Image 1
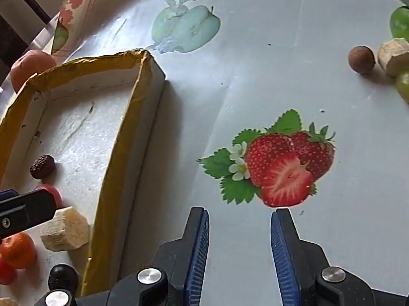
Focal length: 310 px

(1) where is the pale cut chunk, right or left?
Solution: left
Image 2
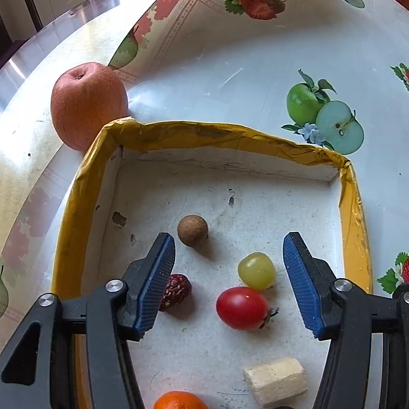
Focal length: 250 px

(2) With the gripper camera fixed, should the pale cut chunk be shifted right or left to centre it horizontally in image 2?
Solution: left
